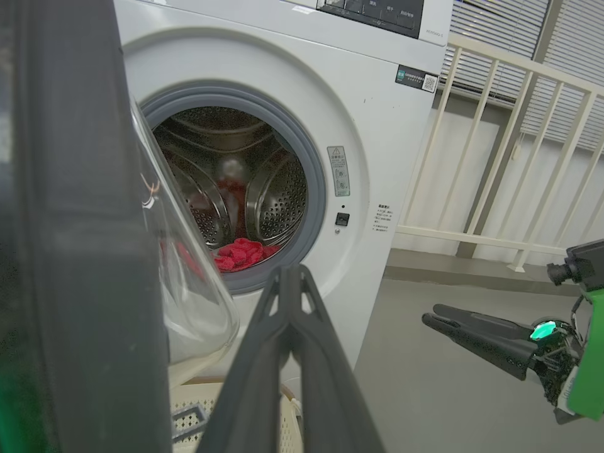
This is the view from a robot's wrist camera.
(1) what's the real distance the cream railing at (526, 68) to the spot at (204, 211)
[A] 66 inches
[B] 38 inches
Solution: A
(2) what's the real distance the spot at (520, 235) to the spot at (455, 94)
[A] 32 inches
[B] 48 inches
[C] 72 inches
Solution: A
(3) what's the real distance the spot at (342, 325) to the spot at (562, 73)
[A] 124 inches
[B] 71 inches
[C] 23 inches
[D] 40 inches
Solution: B
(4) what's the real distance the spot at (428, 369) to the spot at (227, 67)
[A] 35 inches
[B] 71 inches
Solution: A
